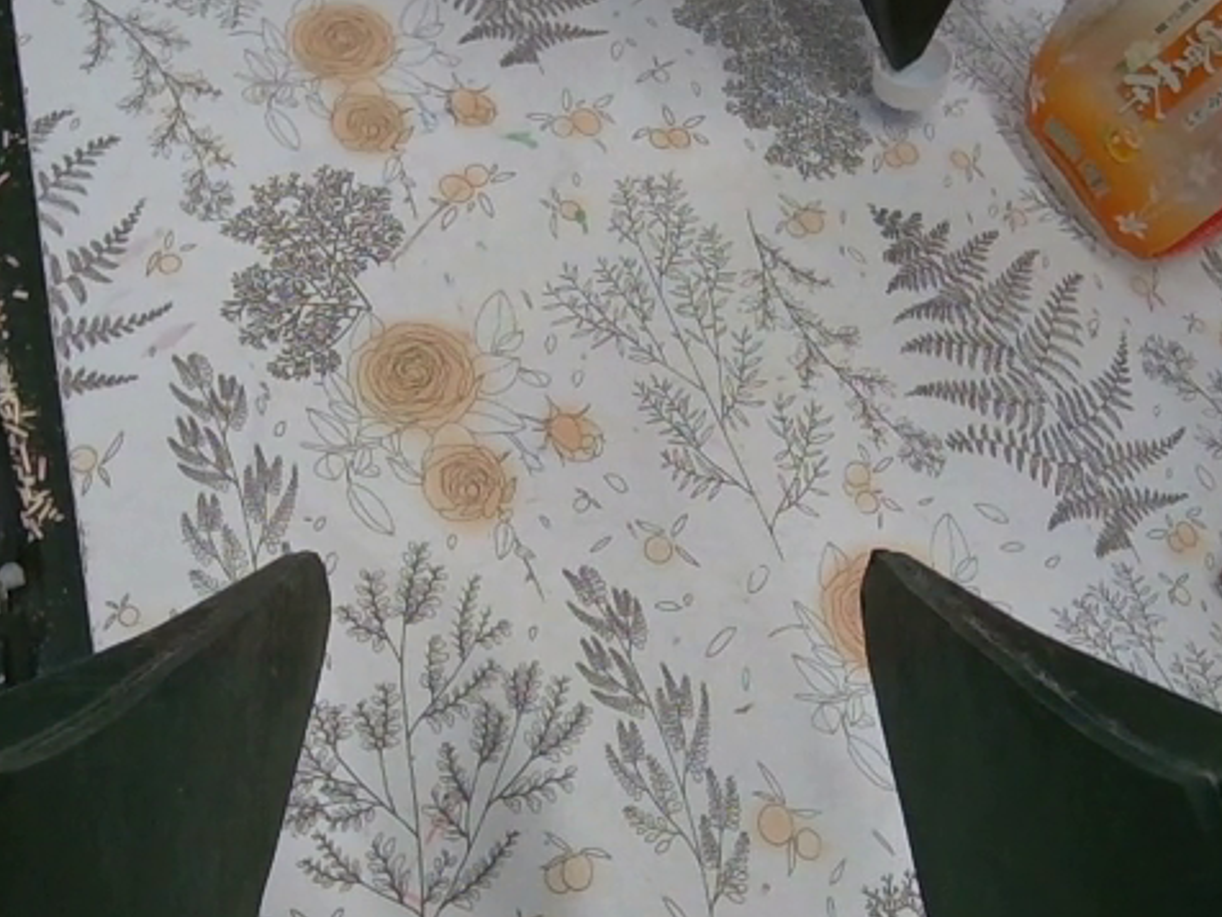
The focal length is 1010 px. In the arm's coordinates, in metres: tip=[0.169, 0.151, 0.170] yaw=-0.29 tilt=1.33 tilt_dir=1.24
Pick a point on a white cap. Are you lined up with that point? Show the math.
White cap: at (920, 83)
Where the gripper would land if lowered vertically: (505, 753)
Offset right in the picture ≈ 0.151 m
Offset up in the picture ≈ 0.262 m
Picture right, in the arm's axes = (cos(yaw), sin(yaw)) = (cos(-0.29), sin(-0.29)) = (0.958, -0.286)
Picture up, in the arm's axes = (-sin(yaw), cos(yaw)) = (0.286, 0.958)
Move = offset right · picture right + offset up · picture up = 0.151 · (0.958, -0.286) + 0.262 · (0.286, 0.958) = (0.220, 0.208) m
Target = tip + move = (0.169, 0.151) + (0.220, 0.208) = (0.389, 0.359) m
Distance to move = √(0.220² + 0.208²) = 0.303 m
Lined up (within 0.02 m)? 0.303 ≥ 0.02, so no
